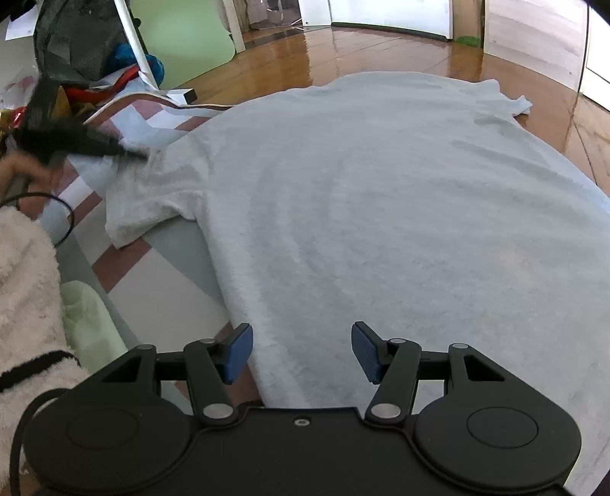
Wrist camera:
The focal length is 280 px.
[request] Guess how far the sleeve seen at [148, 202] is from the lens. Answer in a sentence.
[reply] The sleeve seen at [148, 202] sits 30.3 centimetres from the camera.
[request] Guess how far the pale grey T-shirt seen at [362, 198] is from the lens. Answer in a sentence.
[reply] The pale grey T-shirt seen at [362, 198] sits 26.4 centimetres from the camera.
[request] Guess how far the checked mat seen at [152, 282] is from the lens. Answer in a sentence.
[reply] The checked mat seen at [152, 282] sits 24.6 centimetres from the camera.
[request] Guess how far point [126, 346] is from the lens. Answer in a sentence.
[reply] Point [126, 346] sits 20.6 centimetres from the camera.
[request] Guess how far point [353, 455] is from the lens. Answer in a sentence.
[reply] Point [353, 455] sits 4.3 centimetres from the camera.
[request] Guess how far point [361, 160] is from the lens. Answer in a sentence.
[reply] Point [361, 160] sits 30.2 centimetres from the camera.
